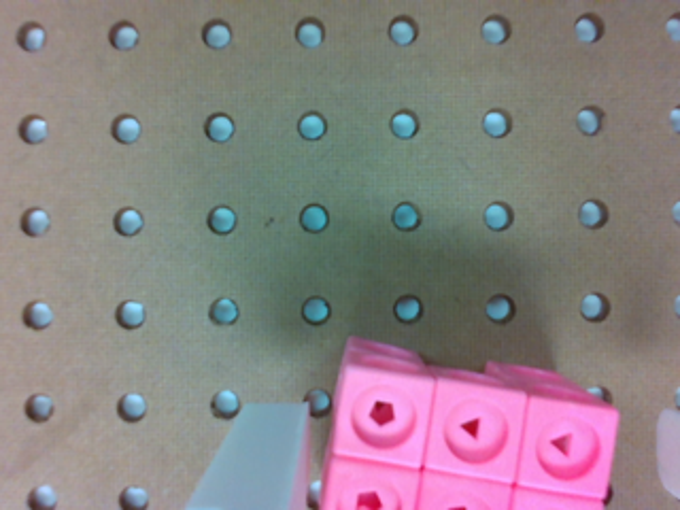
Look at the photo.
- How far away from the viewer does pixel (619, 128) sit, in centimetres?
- 17.4 cm
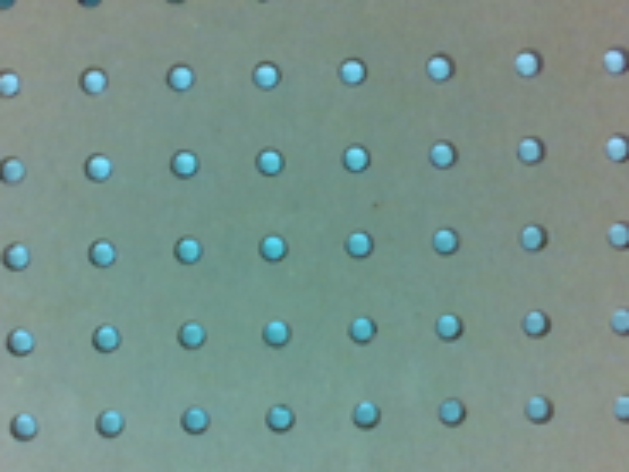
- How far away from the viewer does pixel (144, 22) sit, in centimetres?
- 30.0 cm
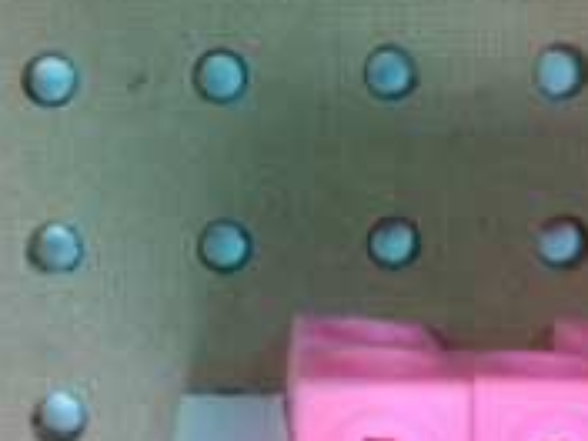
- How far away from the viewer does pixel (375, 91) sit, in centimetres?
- 14.9 cm
